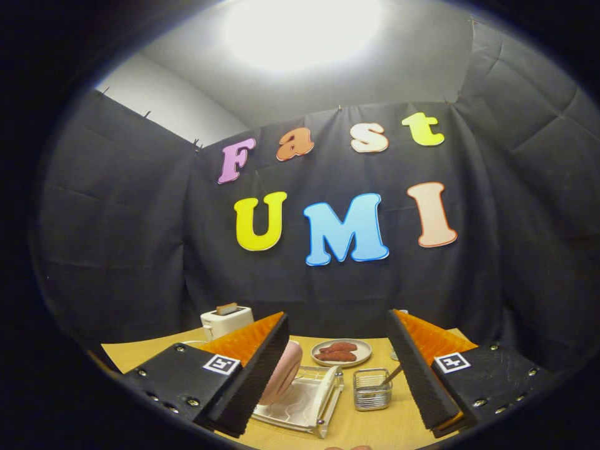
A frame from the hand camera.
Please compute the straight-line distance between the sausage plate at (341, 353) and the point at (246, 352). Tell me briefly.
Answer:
I'd say 60.3cm.
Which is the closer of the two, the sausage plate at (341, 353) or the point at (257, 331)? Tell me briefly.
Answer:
The closer one is the point at (257, 331).
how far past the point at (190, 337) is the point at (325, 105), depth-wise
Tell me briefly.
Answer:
About 126.2cm.
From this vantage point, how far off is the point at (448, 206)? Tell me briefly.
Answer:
70.0cm or so.
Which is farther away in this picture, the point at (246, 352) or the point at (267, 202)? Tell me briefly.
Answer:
It would be the point at (267, 202).
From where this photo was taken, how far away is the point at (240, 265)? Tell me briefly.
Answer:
Estimated at 98.5cm.
